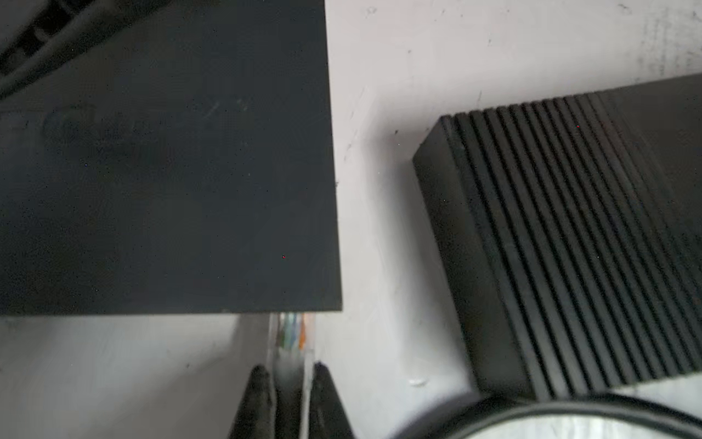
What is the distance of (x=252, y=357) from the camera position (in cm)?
11.0

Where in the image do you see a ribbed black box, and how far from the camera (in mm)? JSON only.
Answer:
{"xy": [588, 237], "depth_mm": 100}

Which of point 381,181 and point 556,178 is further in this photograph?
point 381,181

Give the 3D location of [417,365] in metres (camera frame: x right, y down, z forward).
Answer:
(0.017, 0.037, 0.114)

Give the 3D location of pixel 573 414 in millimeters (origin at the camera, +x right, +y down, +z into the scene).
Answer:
(56, 46, 115)

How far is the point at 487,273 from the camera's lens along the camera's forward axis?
97 mm

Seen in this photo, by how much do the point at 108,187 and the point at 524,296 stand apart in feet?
0.36

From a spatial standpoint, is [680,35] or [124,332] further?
[680,35]

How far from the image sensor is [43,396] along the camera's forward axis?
0.10 meters

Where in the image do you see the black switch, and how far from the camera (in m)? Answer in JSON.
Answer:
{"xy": [105, 202], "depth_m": 0.093}

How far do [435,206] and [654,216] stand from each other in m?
0.05

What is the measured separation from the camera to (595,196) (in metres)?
0.10

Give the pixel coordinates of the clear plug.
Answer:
[289,339]

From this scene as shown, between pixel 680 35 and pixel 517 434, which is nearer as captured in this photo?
pixel 517 434

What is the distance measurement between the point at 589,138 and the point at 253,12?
0.10 metres

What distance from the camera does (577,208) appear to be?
103mm

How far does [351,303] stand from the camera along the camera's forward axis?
4.60 inches

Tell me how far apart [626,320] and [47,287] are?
13.8 cm

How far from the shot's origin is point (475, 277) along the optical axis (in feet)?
0.34

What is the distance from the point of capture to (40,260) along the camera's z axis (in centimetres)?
8.7
